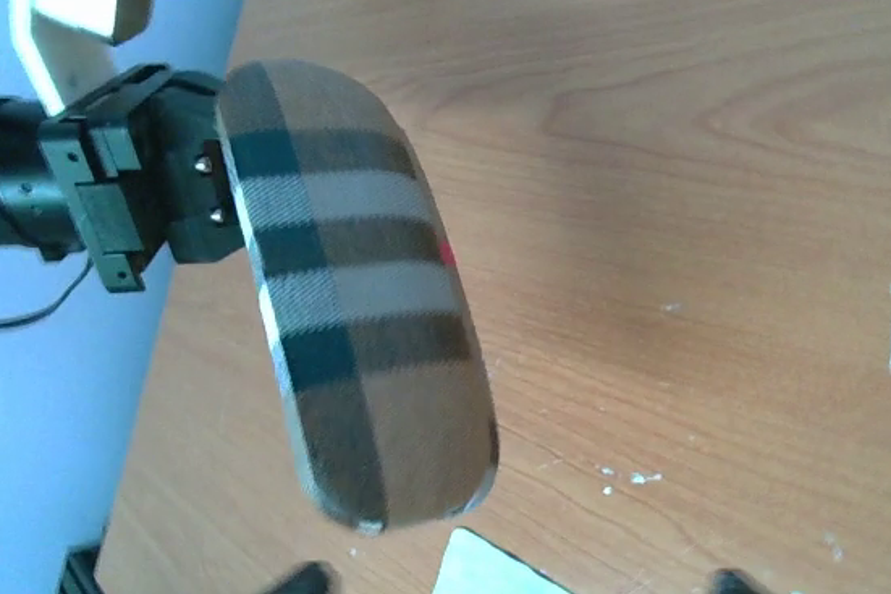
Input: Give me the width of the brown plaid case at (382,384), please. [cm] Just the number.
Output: 6.3
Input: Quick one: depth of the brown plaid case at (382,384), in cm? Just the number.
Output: 17.5
